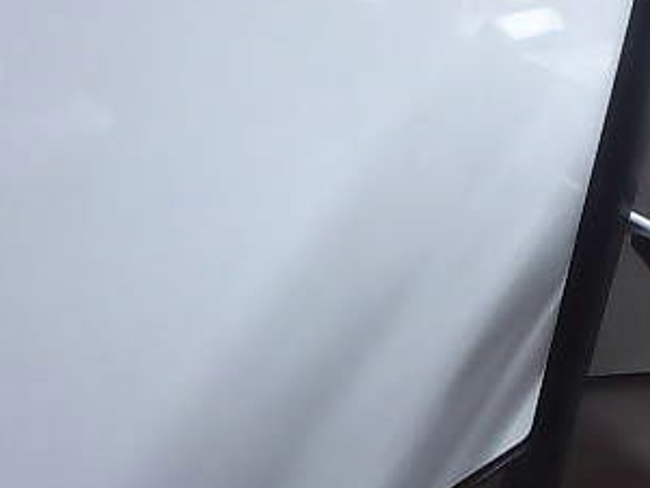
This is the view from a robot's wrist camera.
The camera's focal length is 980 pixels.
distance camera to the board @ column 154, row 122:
362 mm
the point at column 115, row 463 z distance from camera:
431 mm
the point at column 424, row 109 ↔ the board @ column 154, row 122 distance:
146 mm
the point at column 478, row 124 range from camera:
493 mm
